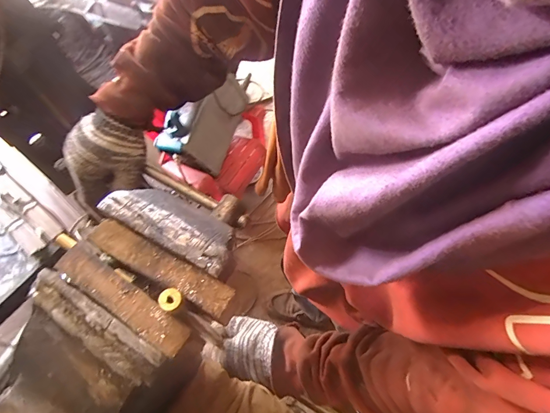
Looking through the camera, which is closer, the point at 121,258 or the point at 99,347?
the point at 99,347

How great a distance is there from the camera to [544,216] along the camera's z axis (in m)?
0.133

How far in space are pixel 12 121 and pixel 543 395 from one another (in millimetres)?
958

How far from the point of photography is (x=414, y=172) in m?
0.158

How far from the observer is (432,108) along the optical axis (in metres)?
0.159

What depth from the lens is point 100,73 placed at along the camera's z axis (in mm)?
814

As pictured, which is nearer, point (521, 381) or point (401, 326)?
point (521, 381)

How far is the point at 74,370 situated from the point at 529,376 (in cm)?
30.1

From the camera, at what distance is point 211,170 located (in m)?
1.268

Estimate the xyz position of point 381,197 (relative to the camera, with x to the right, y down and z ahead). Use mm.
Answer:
(54, -4, 176)

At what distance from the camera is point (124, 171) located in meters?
0.398

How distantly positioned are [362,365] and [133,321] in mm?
230

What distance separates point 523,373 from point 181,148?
1.064 meters

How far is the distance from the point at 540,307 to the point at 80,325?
283 mm

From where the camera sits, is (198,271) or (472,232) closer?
(472,232)

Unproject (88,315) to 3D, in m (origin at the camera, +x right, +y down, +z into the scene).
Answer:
(-0.134, 0.078, 0.234)

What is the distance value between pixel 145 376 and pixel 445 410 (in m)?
0.226

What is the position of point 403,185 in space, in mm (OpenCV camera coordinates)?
(60, -10, 163)

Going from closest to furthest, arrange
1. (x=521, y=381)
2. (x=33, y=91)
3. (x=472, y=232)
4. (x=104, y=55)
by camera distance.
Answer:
(x=472, y=232) → (x=521, y=381) → (x=33, y=91) → (x=104, y=55)

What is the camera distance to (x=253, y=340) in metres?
0.449

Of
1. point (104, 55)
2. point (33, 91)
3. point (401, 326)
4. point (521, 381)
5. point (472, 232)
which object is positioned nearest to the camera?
point (472, 232)

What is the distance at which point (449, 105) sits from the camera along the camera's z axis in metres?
0.147

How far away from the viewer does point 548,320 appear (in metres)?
0.176
